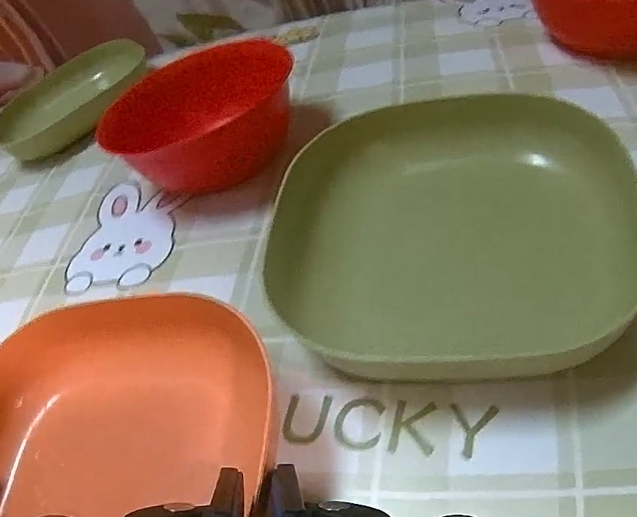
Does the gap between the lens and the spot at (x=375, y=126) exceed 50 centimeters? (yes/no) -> no
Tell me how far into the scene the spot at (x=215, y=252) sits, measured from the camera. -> 28.3 centimeters
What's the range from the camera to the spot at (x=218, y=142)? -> 27.6 centimeters
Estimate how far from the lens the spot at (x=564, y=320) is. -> 19.7 centimeters
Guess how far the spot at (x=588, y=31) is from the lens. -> 29.8 centimeters
